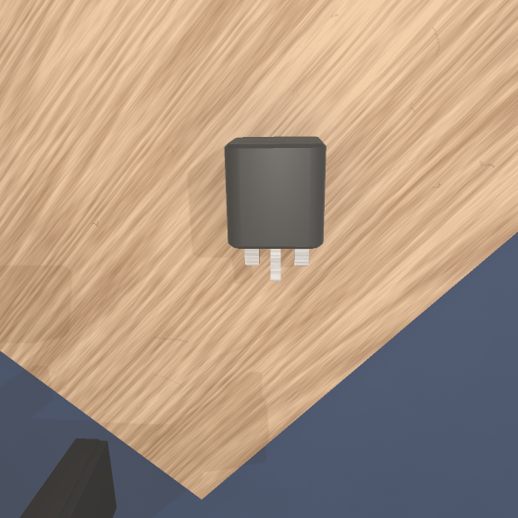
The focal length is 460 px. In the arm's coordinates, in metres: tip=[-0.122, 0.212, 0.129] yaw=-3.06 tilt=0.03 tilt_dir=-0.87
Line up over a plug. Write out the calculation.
Plug: at (276, 197)
Going straight down, the gripper lands at: (301, 277)
Gap right in the picture ~ -0.011 m
Gap up in the picture ~ 0.046 m
Picture right, in the arm's axes = (cos(yaw), sin(yaw)) = (cos(-3.06), sin(-3.06)) = (-0.997, -0.082)
Picture up, in the arm's axes = (-sin(yaw), cos(yaw)) = (0.082, -0.997)
Move = gap right * picture right + gap up * picture up = -0.011 * (-0.997, -0.082) + 0.046 * (0.082, -0.997) = (0.015, -0.045) m
New position = tip + move = (-0.122, 0.212) + (0.015, -0.045) = (-0.107, 0.167) m
Length of the move = sqrt(0.015**2 + (-0.045)**2) = 0.047 m
Lined up already (within 0.02 m)? 0.047 >= 0.02, so no
